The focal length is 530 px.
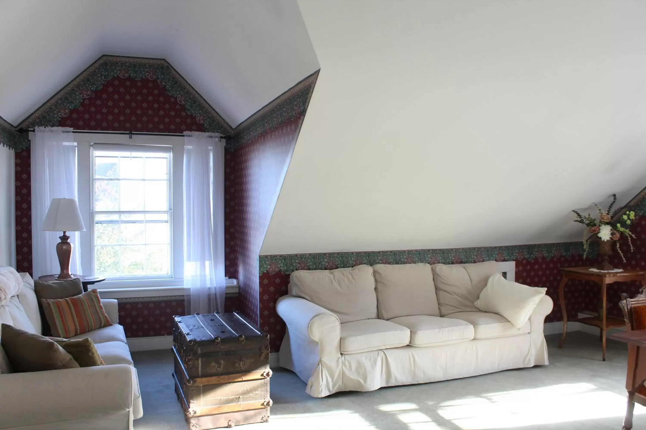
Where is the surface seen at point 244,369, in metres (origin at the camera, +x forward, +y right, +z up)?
(3.67, -0.54, -1.07)

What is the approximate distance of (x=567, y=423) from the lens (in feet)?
12.0

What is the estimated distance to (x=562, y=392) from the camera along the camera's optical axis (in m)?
4.30

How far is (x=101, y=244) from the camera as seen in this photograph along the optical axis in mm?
5691

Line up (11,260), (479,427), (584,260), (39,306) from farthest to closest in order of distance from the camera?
(584,260) > (11,260) > (39,306) > (479,427)

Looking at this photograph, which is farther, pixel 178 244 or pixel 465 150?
pixel 178 244

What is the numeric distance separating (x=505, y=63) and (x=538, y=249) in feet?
10.0

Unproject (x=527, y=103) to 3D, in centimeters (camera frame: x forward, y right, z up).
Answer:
(424, 162, 88)

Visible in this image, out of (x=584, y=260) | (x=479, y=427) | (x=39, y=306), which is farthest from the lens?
(x=584, y=260)

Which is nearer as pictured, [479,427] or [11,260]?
[479,427]

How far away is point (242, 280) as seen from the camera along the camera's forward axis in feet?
18.7

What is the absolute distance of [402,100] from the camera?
3.87 metres

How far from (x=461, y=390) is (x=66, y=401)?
299cm

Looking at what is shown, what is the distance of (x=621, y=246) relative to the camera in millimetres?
6125

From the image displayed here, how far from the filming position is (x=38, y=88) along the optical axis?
4730mm

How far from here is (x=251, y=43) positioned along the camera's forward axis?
3.82 meters

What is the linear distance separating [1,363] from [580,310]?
6.02 metres

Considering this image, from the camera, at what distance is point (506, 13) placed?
133 inches

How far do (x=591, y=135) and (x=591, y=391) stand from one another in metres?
2.20

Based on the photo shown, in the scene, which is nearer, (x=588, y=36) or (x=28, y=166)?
(x=588, y=36)

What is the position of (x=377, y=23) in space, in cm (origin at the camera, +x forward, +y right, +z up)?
(328, 34, 118)

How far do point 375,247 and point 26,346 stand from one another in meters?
3.35

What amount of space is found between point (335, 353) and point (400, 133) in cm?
178
